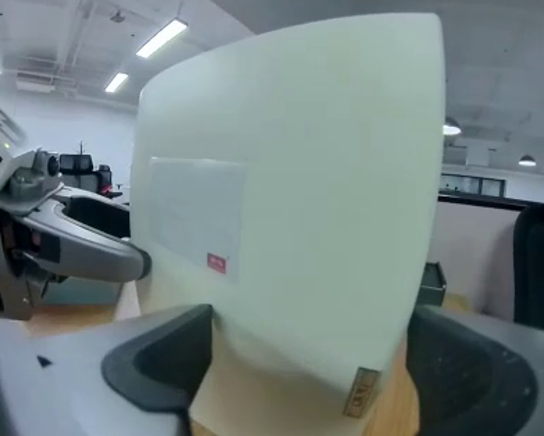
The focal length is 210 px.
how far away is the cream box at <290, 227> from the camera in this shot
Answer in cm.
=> 7.0 cm
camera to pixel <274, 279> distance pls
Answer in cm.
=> 7.6 cm
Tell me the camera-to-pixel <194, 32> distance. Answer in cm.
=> 281.0 cm
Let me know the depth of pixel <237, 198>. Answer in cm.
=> 8.3 cm
